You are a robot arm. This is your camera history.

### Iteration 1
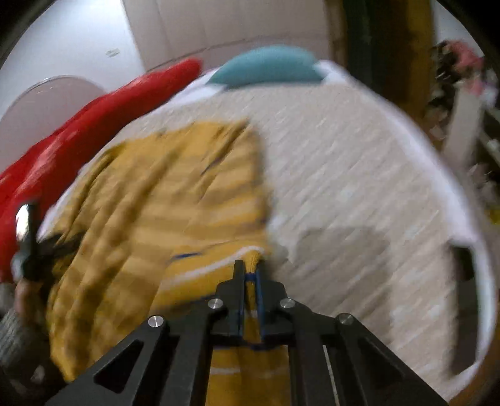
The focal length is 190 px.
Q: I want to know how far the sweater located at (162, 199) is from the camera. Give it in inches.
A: 9.6 inches.
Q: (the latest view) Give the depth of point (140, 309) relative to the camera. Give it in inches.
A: 6.0 inches.
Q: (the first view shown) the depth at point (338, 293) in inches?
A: 5.5 inches.

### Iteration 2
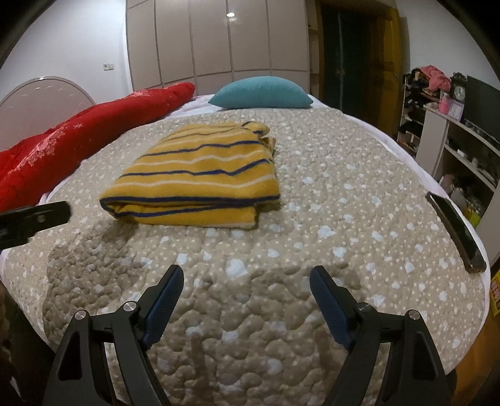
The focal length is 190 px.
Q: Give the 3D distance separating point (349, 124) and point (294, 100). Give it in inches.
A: 11.6 inches.
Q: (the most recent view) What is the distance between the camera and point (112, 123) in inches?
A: 20.6 inches.
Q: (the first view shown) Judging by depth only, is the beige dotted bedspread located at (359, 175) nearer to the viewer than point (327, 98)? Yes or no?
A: Yes.
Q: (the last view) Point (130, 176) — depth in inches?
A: 7.9 inches.
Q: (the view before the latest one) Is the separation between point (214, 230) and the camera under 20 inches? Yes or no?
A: Yes.
